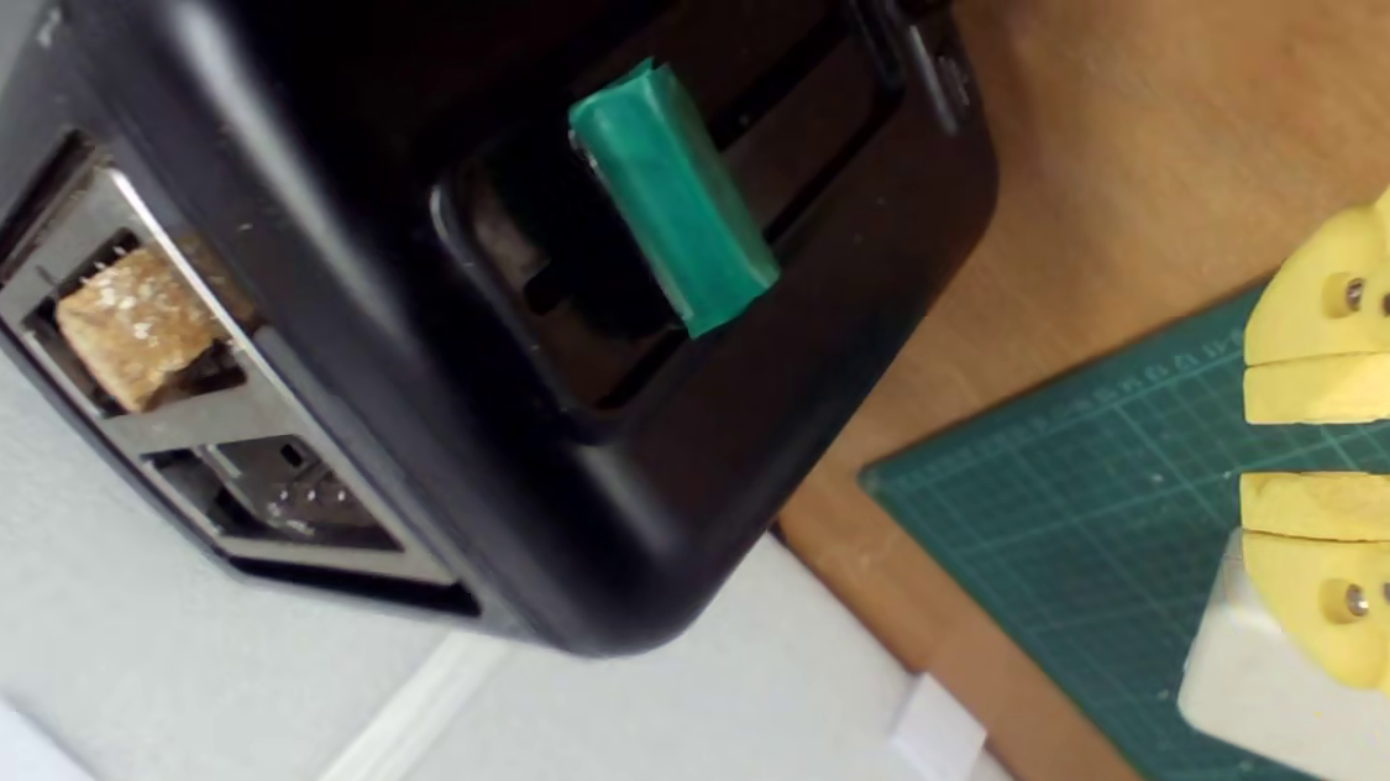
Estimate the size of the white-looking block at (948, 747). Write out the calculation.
Actual span ≈ 7.1 cm
Edges: (906, 705), (971, 770)
Span in the image = √((971 − 906)² + (770 − 705)²) = 92 px
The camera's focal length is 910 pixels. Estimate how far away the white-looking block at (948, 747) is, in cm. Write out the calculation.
Distance from the camera = focal length × actual span / span in the image = 910 × 7.1 / 92 = 70.2 cm
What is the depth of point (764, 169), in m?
0.260
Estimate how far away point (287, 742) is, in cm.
50.9
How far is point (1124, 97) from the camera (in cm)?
34.6
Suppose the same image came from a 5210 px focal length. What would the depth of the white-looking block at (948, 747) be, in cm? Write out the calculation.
Distance from the camera = focal length × actual span / span in the image = 5210 × 7.1 / 92 = 402.1 cm
